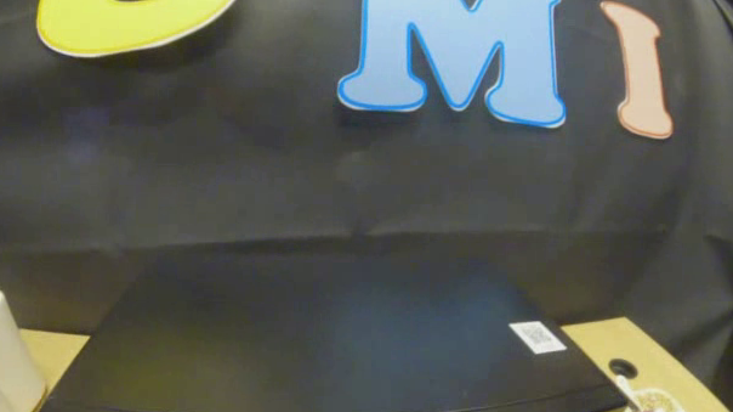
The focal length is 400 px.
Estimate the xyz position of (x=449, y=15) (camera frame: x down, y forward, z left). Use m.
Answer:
(-0.297, 0.465, -0.124)

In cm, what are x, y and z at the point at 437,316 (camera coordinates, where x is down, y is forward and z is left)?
(9.0, 27.3, -5.5)

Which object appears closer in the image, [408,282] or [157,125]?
[408,282]

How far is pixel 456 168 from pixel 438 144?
0.045 meters

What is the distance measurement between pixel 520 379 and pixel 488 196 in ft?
1.211

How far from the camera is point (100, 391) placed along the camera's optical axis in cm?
14.8

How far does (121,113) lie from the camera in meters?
0.405

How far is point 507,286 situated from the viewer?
33.8 cm

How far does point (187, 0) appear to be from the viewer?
0.394 meters

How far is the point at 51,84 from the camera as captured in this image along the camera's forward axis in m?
0.367

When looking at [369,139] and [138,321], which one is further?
[369,139]

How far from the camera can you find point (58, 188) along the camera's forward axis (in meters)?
0.401

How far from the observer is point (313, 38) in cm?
44.5

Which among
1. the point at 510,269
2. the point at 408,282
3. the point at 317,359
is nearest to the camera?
the point at 317,359

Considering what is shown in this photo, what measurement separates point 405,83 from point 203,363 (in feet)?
1.414

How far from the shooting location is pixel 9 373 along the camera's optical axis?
0.258 m

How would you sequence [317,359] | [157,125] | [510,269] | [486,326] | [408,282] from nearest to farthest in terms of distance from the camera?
[317,359] → [486,326] → [408,282] → [157,125] → [510,269]

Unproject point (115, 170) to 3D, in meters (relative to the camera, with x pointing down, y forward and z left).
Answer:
(-0.063, 0.419, 0.313)

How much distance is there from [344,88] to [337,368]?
0.379m

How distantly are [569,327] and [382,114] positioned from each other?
0.524m

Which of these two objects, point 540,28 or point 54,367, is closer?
point 54,367

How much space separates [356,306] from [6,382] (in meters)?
0.412

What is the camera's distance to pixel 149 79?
406 mm
